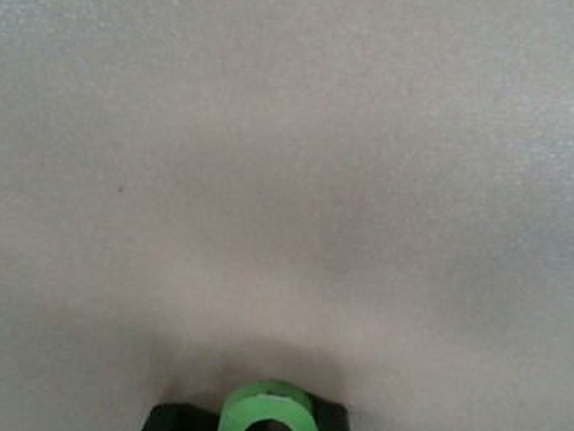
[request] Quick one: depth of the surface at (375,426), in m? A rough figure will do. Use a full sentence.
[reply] The z-distance from the camera to the surface at (375,426) is 0.15 meters.
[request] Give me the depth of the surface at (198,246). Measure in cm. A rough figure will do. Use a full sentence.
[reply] The camera is separated from the surface at (198,246) by 15 centimeters.
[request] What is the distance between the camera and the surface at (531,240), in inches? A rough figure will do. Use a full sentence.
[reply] From the viewpoint of this photo, the surface at (531,240) is 6 inches away.
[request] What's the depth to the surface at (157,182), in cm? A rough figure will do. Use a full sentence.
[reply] The surface at (157,182) appears at a camera distance of 14 centimeters.
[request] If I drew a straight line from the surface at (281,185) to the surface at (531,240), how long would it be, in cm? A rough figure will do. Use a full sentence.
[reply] Between the surface at (281,185) and the surface at (531,240), the distance is 6 centimeters.
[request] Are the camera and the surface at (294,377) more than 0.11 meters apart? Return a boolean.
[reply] True
